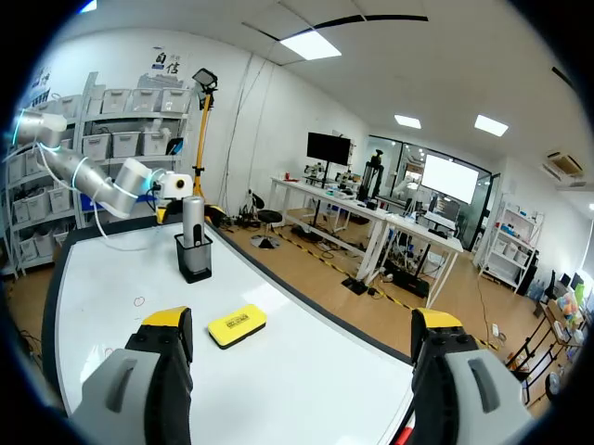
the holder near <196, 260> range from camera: 0.39 m
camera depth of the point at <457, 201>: 1.58 m
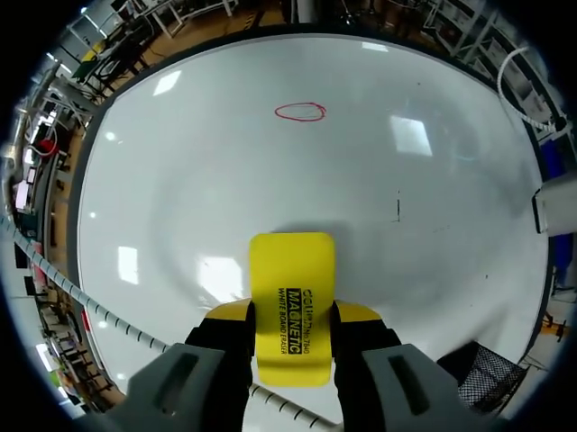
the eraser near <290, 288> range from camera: 0.10 m
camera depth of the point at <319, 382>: 0.09 m
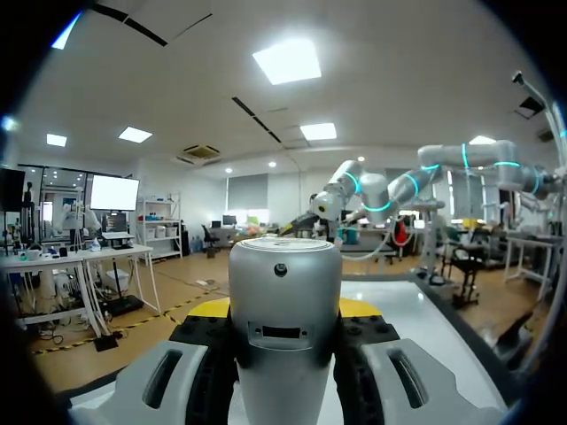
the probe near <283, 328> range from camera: 0.07 m
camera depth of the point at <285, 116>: 2.68 m
